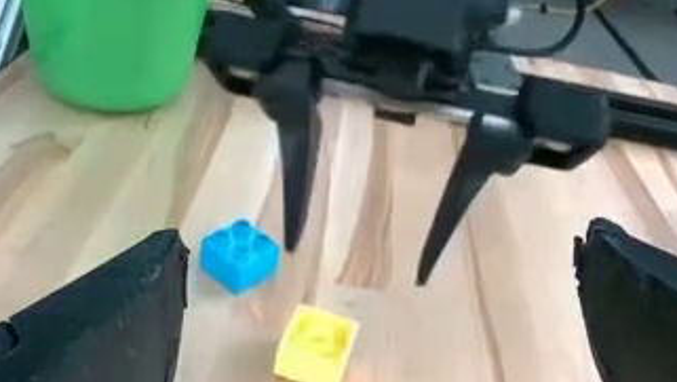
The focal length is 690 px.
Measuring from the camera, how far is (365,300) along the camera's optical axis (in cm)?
39.3

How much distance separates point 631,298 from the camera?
9.1 cm

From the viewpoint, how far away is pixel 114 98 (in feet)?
1.629

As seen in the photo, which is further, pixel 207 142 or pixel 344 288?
pixel 207 142

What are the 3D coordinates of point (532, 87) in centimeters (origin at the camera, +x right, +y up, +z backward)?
(8.4, 4.5, -29.8)

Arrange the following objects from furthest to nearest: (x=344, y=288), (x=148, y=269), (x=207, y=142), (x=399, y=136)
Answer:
1. (x=399, y=136)
2. (x=207, y=142)
3. (x=344, y=288)
4. (x=148, y=269)

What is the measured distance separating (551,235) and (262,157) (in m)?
0.213

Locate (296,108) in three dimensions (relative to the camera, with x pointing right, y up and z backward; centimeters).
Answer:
(-1.9, 3.7, -30.7)

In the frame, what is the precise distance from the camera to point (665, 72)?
10.755 ft

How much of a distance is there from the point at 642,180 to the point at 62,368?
1.940 ft

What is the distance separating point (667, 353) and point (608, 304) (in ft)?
0.046

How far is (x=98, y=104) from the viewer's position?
500 millimetres

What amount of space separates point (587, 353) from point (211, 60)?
0.262 meters

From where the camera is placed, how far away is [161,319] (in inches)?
3.68

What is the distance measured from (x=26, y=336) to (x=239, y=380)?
0.269 m

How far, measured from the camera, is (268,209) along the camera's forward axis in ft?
1.475

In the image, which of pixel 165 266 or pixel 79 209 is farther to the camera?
pixel 79 209

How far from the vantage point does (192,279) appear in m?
0.381

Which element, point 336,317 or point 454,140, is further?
point 454,140

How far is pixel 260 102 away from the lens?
1.012 feet

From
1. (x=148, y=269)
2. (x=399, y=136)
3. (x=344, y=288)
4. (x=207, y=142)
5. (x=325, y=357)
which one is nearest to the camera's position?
(x=148, y=269)

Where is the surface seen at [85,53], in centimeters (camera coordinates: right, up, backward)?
(-17.8, 9.6, -47.3)

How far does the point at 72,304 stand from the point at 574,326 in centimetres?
37.9
